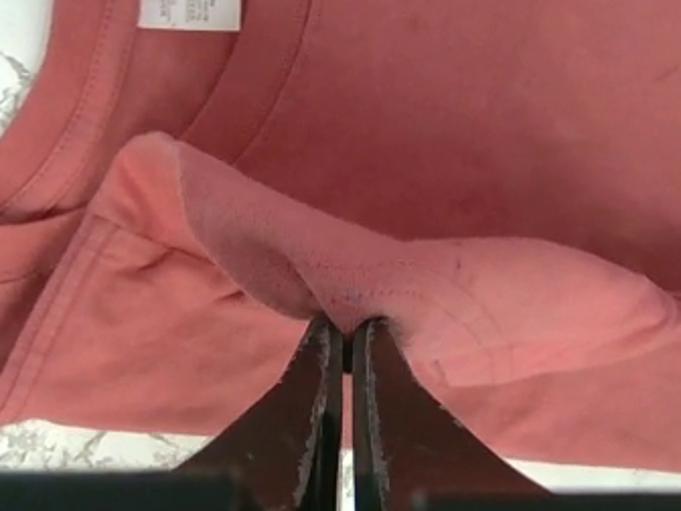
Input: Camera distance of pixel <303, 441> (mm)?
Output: 86 millimetres
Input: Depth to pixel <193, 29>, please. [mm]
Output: 257 millimetres
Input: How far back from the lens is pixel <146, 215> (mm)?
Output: 257 millimetres
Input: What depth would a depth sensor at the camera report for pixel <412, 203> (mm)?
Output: 295 millimetres
